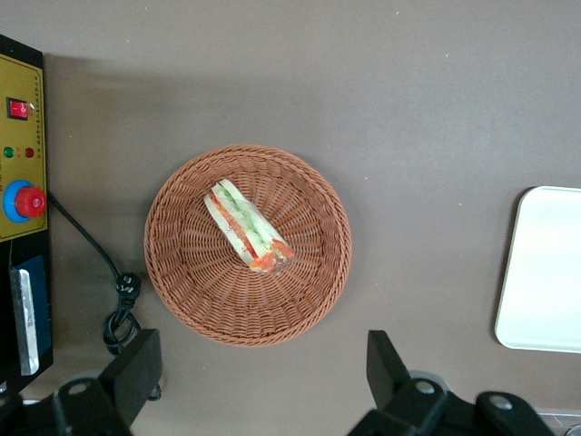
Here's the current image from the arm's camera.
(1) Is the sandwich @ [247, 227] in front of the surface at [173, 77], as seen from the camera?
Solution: Yes
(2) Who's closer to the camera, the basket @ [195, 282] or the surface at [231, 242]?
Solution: The surface at [231, 242]
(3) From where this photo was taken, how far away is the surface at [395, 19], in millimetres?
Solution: Approximately 497 mm
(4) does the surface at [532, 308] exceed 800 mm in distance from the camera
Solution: No
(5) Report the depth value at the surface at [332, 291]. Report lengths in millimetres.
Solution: Approximately 507 mm
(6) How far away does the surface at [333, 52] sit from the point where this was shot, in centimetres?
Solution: Approximately 50.4 cm
